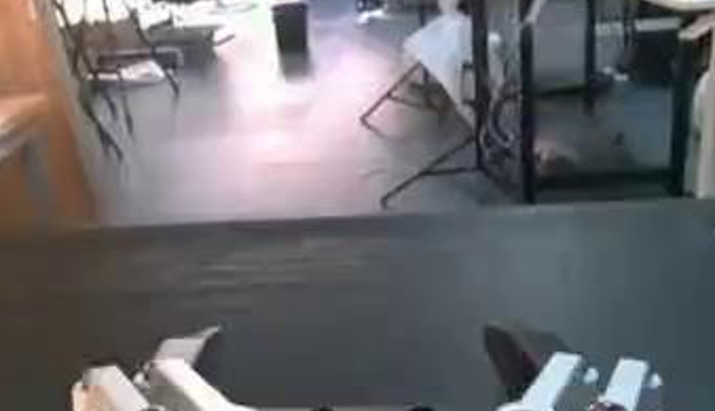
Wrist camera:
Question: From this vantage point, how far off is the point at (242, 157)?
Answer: 3.31 m

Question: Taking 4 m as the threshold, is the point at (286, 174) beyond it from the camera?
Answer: No

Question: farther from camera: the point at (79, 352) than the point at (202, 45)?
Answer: No

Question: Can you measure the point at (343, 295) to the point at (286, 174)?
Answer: 2.55 m

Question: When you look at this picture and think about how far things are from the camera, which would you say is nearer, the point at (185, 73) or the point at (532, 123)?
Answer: The point at (532, 123)

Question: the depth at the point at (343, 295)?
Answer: 0.51 m

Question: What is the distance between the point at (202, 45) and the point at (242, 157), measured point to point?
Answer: 2.71 m

